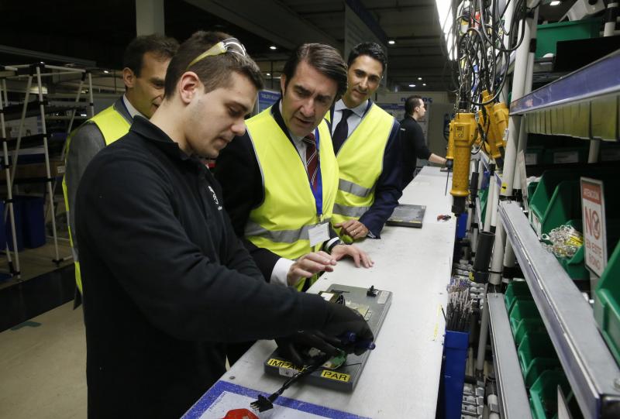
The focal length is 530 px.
> In this picture, how far from the camera is the man in yellow safety vest at (116, 118)?
about 199 centimetres
> whats closer to the camera the blue lanyard or the black glove at (304, 344)
the black glove
> Say the depth of the sunglasses on head.
about 121 centimetres
> Point (270, 293) — depth?
about 109 centimetres
